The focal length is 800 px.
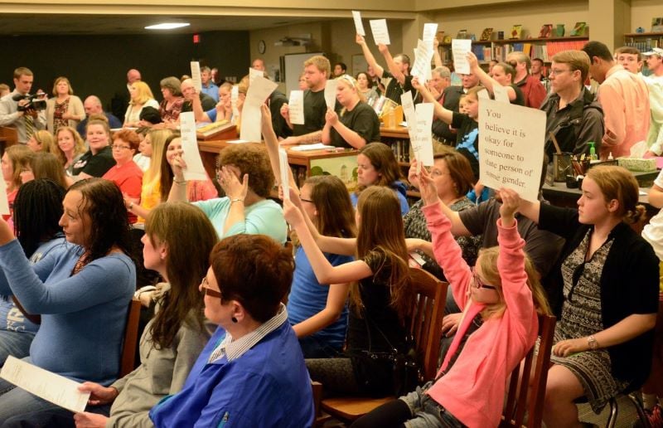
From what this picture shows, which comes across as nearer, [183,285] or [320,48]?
[183,285]

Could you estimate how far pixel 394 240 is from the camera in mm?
2879

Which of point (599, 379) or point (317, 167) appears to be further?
point (317, 167)

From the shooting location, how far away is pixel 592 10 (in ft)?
38.0

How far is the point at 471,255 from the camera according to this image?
146 inches

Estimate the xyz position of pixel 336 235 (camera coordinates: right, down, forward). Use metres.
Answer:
(0.02, 0.09, 3.25)

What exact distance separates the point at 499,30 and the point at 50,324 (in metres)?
11.6

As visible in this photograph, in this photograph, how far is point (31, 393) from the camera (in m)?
2.70

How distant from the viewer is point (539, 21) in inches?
500

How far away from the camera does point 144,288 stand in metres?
3.27

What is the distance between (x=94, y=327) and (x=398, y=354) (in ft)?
3.44

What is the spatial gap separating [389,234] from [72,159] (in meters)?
4.06

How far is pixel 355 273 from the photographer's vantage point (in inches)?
110

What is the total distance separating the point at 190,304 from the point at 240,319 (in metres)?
0.46

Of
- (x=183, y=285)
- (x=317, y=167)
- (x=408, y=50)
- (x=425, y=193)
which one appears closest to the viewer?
(x=183, y=285)

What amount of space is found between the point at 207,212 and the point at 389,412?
184 cm

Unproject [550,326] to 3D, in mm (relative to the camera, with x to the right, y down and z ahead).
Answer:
(655, 335, 2400)

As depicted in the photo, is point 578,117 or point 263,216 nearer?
point 263,216

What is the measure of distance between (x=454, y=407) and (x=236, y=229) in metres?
1.40

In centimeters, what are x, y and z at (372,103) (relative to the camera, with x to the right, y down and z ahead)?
(44, -119, 864)

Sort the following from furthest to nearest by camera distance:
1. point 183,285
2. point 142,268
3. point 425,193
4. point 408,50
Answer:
1. point 408,50
2. point 142,268
3. point 425,193
4. point 183,285

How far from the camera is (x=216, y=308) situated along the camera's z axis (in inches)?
80.6

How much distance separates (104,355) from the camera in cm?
277
